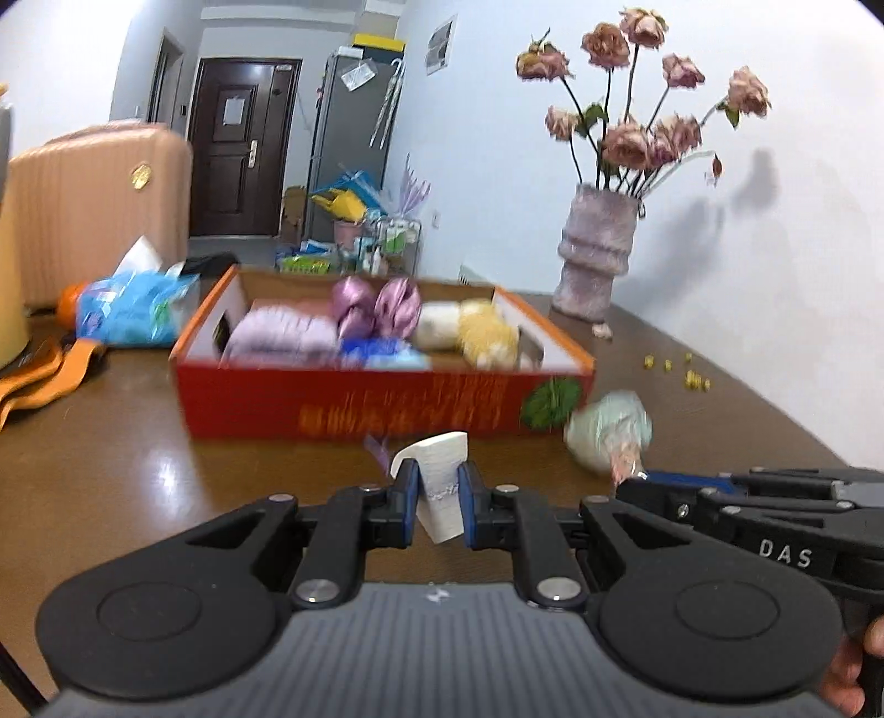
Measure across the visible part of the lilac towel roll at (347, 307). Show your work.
Real size ≈ 4.3 cm
Endpoints: (332, 307), (374, 307)
Size in pixels = 374 − 332 = 42 px
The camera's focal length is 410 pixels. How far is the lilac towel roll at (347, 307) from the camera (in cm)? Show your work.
Distance from the camera = focal length × real size ÷ size in pixels = 410 × 4.3 ÷ 42 = 42.0 cm
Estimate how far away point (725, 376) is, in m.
0.605
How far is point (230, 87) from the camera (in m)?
3.295
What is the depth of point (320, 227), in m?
2.906
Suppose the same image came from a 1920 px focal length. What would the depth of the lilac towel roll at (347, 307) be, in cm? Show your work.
Distance from the camera = focal length × real size ÷ size in pixels = 1920 × 4.3 ÷ 42 = 196.6 cm
